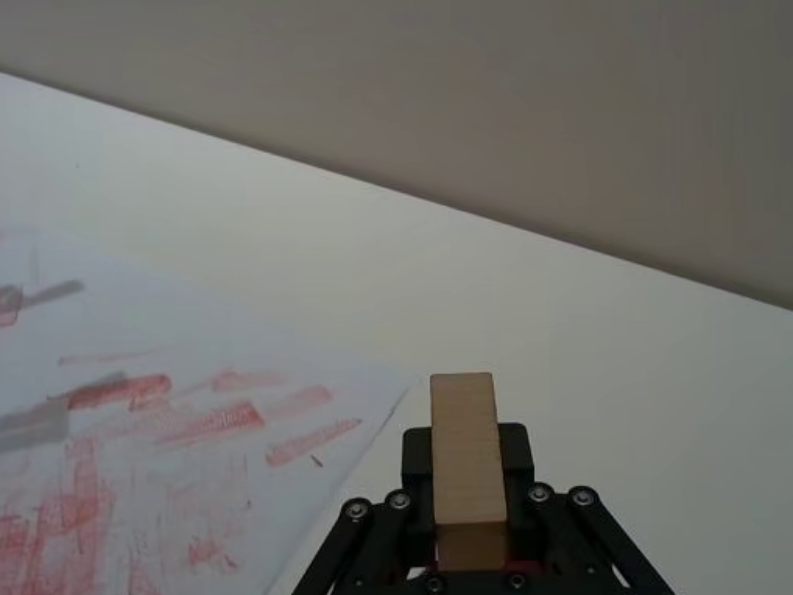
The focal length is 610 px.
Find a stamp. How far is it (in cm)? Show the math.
Location: (466, 464)
Endpoints: (432, 474), (502, 470)
Size in the image = √((502 − 432)² + (474 − 470)²) = 70 px
Real size ≈ 1.7 cm
Distance = focal length × real size ÷ size in the image = 610 × 1.7 ÷ 70 = 14.8 cm
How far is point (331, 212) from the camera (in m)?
0.40
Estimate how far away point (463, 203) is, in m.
0.42
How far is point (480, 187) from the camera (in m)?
0.41
